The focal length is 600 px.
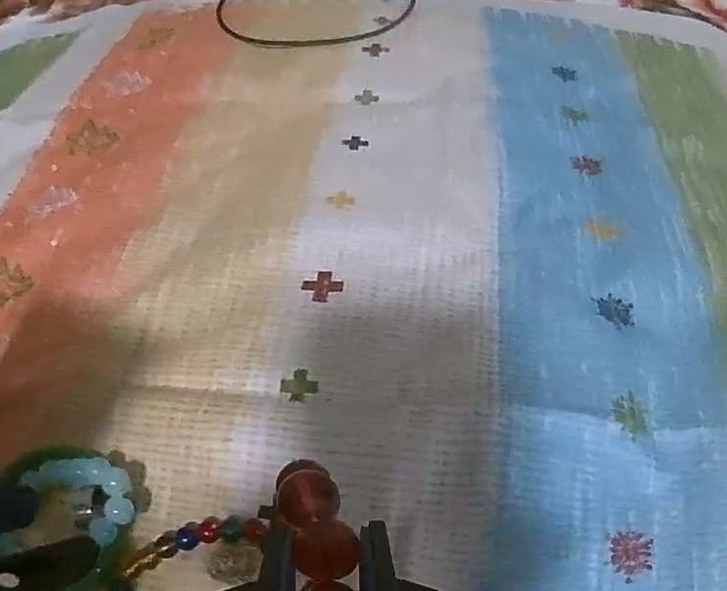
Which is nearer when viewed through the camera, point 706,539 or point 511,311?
point 706,539

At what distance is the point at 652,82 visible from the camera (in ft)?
1.36

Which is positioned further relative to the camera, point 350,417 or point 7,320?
point 7,320

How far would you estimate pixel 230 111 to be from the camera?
0.39m

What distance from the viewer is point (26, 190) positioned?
0.36m

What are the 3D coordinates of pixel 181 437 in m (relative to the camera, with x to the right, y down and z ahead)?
(-0.077, 0.059, 0.240)

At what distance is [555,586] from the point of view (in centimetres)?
19.2

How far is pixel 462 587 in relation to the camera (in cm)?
19.4

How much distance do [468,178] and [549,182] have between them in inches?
1.86

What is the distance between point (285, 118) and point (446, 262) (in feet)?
0.53

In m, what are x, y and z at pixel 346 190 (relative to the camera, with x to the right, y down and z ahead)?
(-0.009, -0.059, 0.331)

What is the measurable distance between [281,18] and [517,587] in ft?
1.52

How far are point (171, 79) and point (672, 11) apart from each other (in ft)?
1.59

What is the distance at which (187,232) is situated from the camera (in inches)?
12.59

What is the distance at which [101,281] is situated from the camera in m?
0.30

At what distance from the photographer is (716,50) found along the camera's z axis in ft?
1.53
